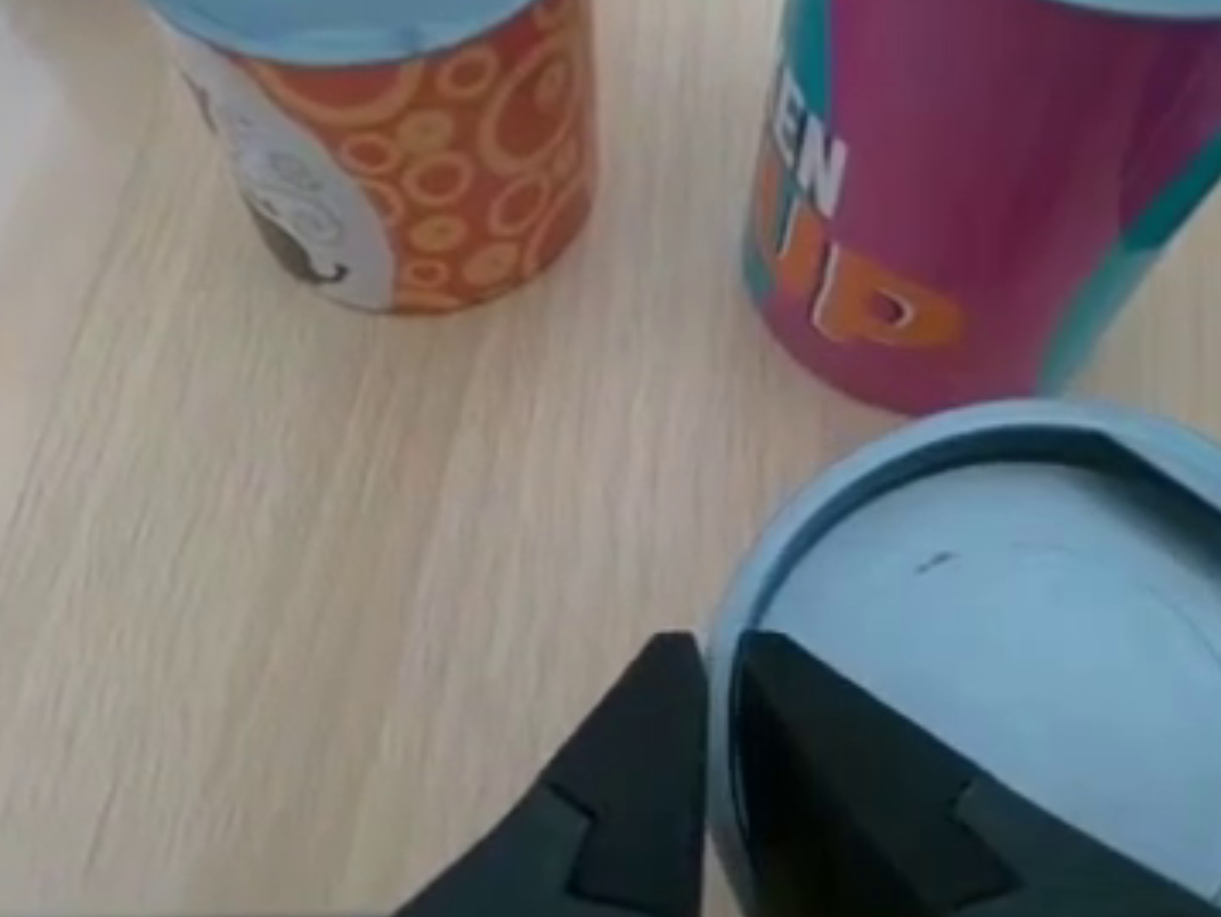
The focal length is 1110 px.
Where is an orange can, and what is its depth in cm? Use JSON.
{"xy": [377, 18], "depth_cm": 14.7}
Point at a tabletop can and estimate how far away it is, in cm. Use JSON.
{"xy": [1041, 66], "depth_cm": 11.1}
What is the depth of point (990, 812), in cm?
6.9
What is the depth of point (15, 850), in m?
0.154
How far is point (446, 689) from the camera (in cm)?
16.3
